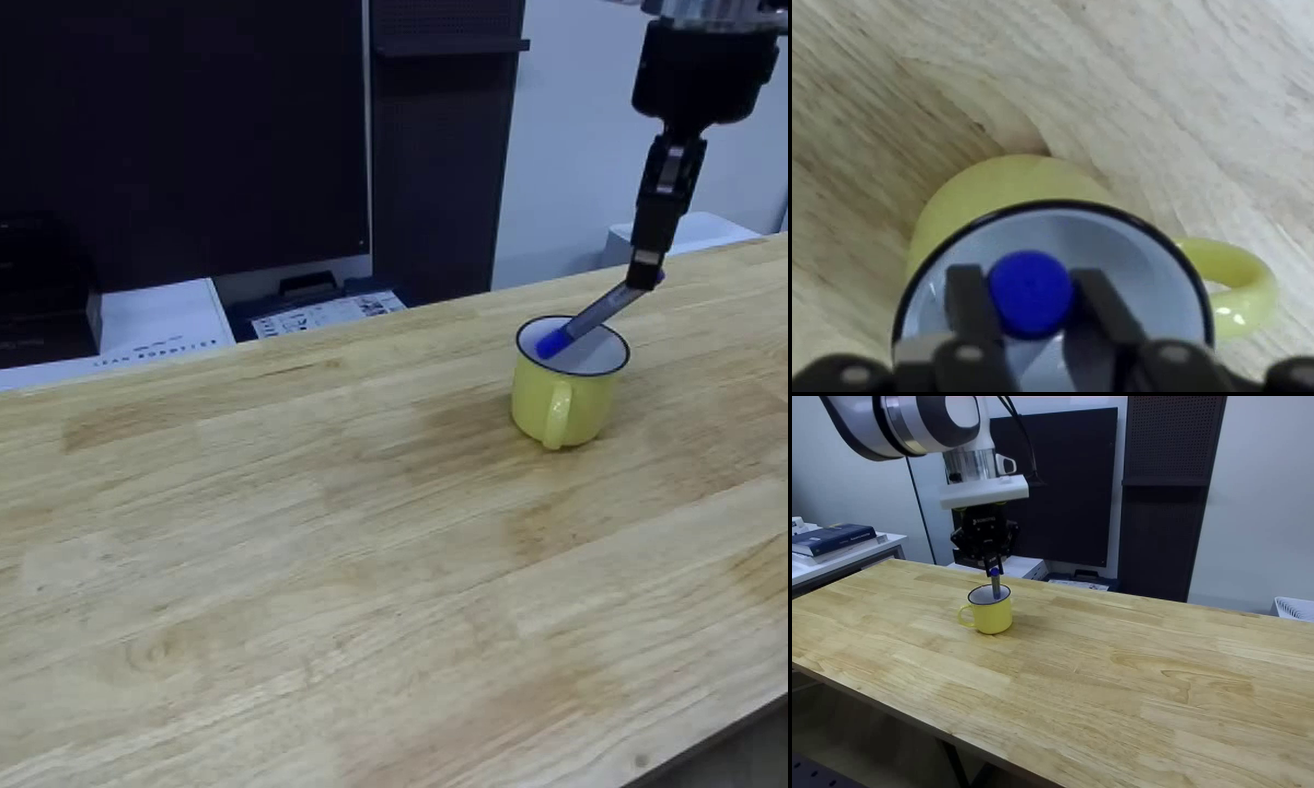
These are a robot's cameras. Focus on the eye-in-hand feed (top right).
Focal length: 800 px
| the surface at (1235, 163) observed depth | 32.9 cm |
| the marker at (1030, 293) observed depth | 16.4 cm |
| the surface at (1302, 139) observed depth | 33.1 cm |
